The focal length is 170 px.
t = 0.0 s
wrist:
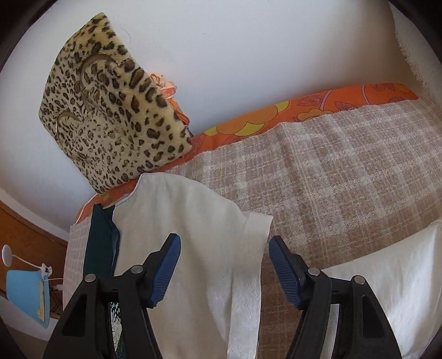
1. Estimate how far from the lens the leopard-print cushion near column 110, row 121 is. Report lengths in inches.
Approx. 9.9 in.
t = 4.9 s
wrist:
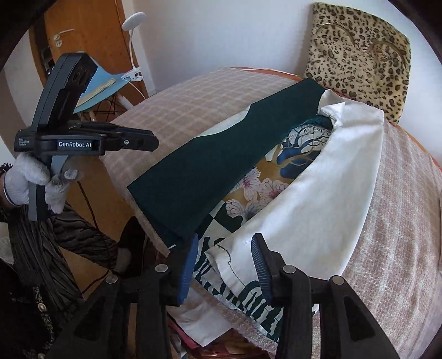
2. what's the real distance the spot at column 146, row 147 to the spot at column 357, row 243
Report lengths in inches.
Approx. 11.1 in.
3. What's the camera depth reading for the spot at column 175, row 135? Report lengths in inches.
Approx. 11.4 in.
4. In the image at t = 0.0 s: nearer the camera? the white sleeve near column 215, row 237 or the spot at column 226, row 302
The spot at column 226, row 302.
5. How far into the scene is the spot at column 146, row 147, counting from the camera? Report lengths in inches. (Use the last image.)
Approx. 7.8 in.
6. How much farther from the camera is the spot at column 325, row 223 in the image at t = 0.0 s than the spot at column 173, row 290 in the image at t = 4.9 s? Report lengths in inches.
2.5 in.
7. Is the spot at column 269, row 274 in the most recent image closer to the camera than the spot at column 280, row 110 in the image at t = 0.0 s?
Yes.
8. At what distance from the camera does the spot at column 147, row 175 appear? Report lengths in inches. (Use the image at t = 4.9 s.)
Approx. 8.5 in.
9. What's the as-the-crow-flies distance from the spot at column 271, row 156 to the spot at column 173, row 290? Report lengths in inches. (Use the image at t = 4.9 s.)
Approx. 7.9 in.
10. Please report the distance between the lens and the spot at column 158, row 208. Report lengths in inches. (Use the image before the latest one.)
Approx. 9.3 in.
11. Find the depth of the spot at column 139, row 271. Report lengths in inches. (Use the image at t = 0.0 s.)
Approx. 2.7 in.
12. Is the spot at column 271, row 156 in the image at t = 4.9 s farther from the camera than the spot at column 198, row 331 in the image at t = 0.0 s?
Yes.
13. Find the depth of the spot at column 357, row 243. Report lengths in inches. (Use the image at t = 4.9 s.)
Approx. 5.5 in.
